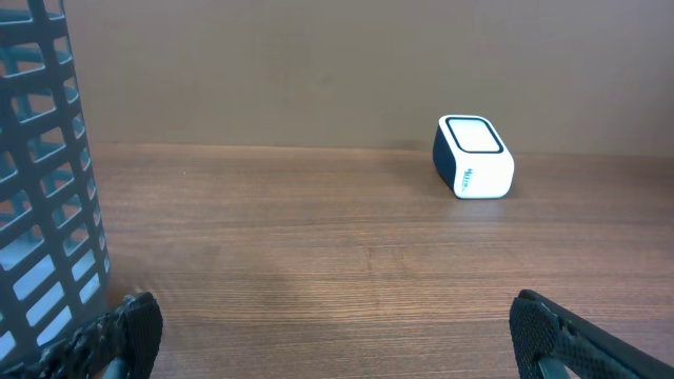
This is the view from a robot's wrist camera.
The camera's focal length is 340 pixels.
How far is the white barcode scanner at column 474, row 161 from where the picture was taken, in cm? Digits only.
47

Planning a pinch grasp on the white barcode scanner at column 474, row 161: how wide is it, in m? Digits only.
0.11

